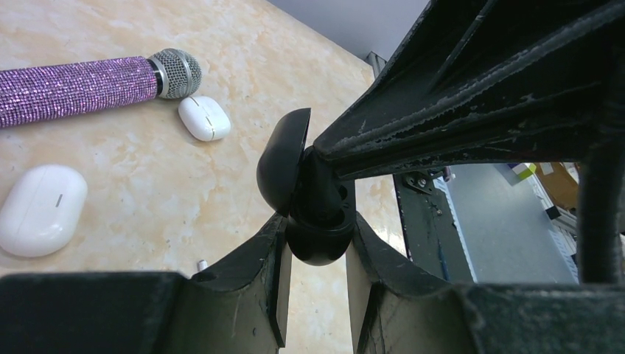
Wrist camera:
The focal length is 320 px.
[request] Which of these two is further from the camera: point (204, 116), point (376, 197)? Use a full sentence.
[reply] In terms of distance to the camera, between point (204, 116) and point (376, 197) the larger belongs to point (376, 197).
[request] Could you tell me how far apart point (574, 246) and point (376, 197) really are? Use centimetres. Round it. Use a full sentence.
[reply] In the real scene, point (574, 246) and point (376, 197) are separated by 62 centimeters, point to point.
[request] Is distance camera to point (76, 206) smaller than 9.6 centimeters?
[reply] No
